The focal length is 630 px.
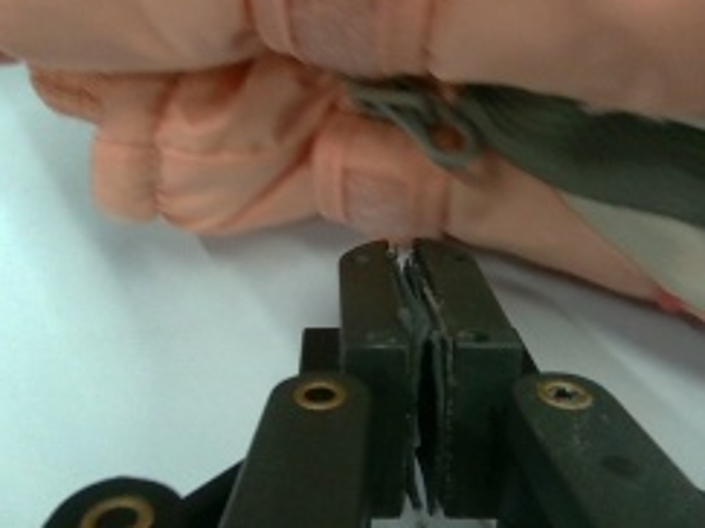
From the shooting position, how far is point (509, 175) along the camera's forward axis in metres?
0.130

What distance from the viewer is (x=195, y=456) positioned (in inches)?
4.79

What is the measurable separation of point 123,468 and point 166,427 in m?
0.011

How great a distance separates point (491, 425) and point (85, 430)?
0.294 ft

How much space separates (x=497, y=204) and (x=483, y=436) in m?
0.065

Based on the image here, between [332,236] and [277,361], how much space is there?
0.035 m

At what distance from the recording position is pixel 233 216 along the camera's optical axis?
0.143 meters

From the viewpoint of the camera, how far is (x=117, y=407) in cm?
13.0

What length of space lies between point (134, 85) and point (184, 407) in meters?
0.067

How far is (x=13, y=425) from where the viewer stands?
0.132m

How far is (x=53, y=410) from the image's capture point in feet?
0.433

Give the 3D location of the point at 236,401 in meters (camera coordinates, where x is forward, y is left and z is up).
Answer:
(0.127, 0.023, -0.028)

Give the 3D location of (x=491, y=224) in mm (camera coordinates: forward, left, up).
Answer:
(131, -29, 8)

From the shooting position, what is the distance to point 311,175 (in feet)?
0.456

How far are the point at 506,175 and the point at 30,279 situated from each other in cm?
11.3

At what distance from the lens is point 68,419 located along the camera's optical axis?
0.130 meters

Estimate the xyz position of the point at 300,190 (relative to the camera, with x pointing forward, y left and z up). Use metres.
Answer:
(0.142, 0.012, 0.017)

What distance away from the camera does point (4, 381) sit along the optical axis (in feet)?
0.451
